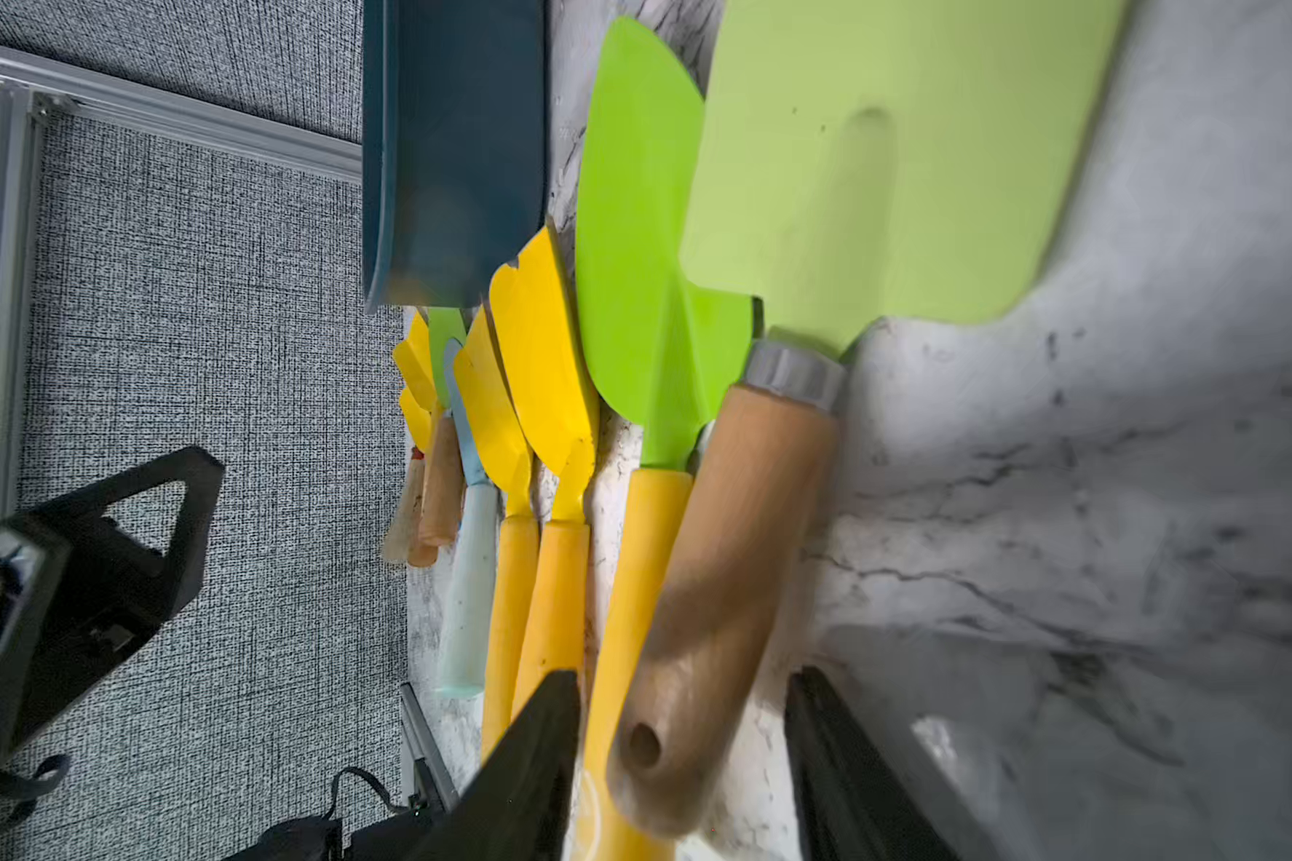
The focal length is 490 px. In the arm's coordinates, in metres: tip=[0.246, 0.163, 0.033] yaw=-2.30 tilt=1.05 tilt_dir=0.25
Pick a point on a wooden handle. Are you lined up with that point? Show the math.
Wooden handle: at (774, 441)
Going straight down, the gripper lands at: (683, 702)
Error right in the image ≈ 0.018 m
Error up in the image ≈ 0.048 m
Image right, in the arm's axes = (cos(yaw), sin(yaw)) = (cos(-2.30), sin(-2.30)) = (-0.666, -0.746)
Image up, in the arm's axes = (-sin(yaw), cos(yaw)) = (0.746, -0.666)
Move = error right · image right + error up · image up = 0.018 · (-0.666, -0.746) + 0.048 · (0.746, -0.666) = (0.024, -0.045) m
New position = tip + move = (0.246, 0.163) + (0.024, -0.045) = (0.270, 0.118) m
Distance to move = √(0.024² + (-0.045)²) = 0.051 m
Lined up (within 0.02 m)? 0.051 ≥ 0.02, so no
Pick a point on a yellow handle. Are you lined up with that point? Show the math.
Yellow handle: at (517, 568)
Going straight down, the gripper lands at: (683, 702)
Error right in the image ≈ -0.151 m
Error up in the image ≈ -0.006 m (measured parallel to the ground, though from here the point appears above the landing spot)
Image right, in the arm's axes = (cos(yaw), sin(yaw)) = (cos(-2.30), sin(-2.30)) = (-0.666, -0.746)
Image up, in the arm's axes = (-sin(yaw), cos(yaw)) = (0.746, -0.666)
Move = error right · image right + error up · image up = -0.151 · (-0.666, -0.746) + (-0.006) · (0.746, -0.666) = (0.096, 0.117) m
New position = tip + move = (0.246, 0.163) + (0.096, 0.117) = (0.342, 0.280) m
Distance to move = √(0.096² + 0.117²) = 0.151 m
Lined up (within 0.02 m)? 0.151 ≥ 0.02, so no
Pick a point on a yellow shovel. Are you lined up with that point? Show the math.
Yellow shovel: at (536, 325)
Going straight down, the gripper lands at: (683, 702)
Error right in the image ≈ -0.109 m
Error up in the image ≈ 0.090 m
Image right, in the arm's axes = (cos(yaw), sin(yaw)) = (cos(-2.30), sin(-2.30)) = (-0.666, -0.746)
Image up, in the arm's axes = (-sin(yaw), cos(yaw)) = (0.746, -0.666)
Move = error right · image right + error up · image up = -0.109 · (-0.666, -0.746) + 0.090 · (0.746, -0.666) = (0.140, 0.021) m
New position = tip + move = (0.246, 0.163) + (0.140, 0.021) = (0.386, 0.184) m
Distance to move = √(0.140² + 0.021²) = 0.142 m
Lined up (within 0.02 m)? 0.142 ≥ 0.02, so no
